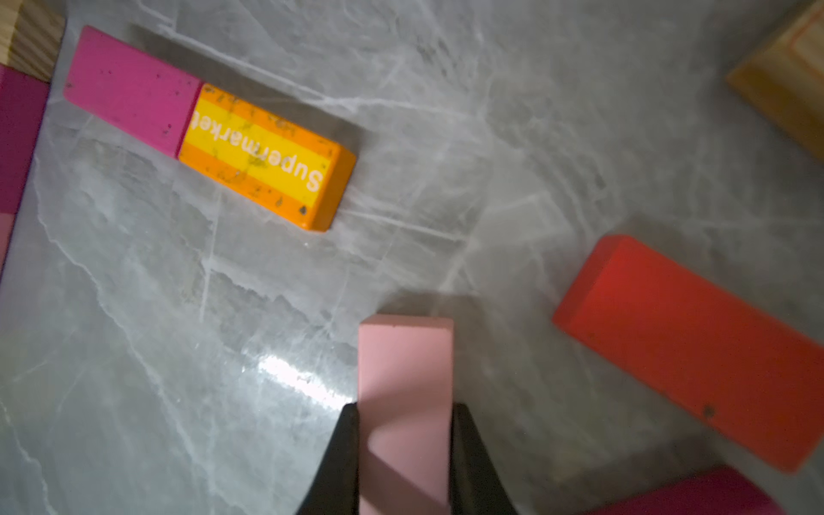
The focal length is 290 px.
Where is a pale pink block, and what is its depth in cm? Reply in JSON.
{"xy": [404, 346], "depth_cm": 8.8}
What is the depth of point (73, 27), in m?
0.132
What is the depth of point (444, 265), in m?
0.101
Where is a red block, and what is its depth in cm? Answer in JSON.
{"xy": [725, 360], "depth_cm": 7.3}
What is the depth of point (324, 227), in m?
0.104
